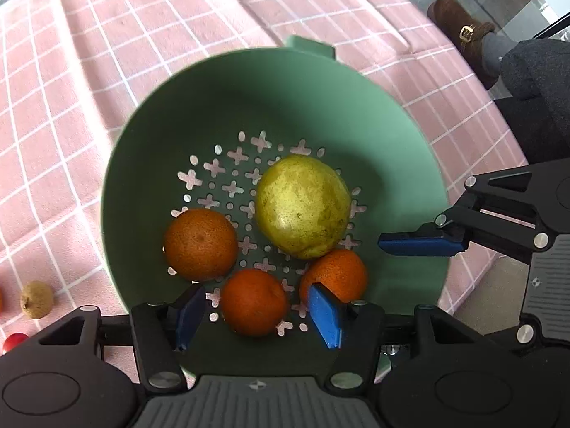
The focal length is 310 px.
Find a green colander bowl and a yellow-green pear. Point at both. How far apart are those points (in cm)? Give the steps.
Green colander bowl: pixel (276, 97), depth ≈ 20.1 cm
Yellow-green pear: pixel (303, 205), depth ≈ 16.9 cm
Offset in the image plane ≈ 7.6 cm
Depth offset = 20.1 - 16.9 = 3.2 cm
Straight-line distance = sqrt(offset in the image plane^2 + depth offset^2) = sqrt(7.6^2 + 3.2^2) = 8.2 cm
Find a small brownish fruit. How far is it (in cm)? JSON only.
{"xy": [36, 299], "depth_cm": 16.6}
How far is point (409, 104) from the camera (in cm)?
27.4
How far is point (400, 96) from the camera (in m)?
0.273
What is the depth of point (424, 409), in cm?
4.3
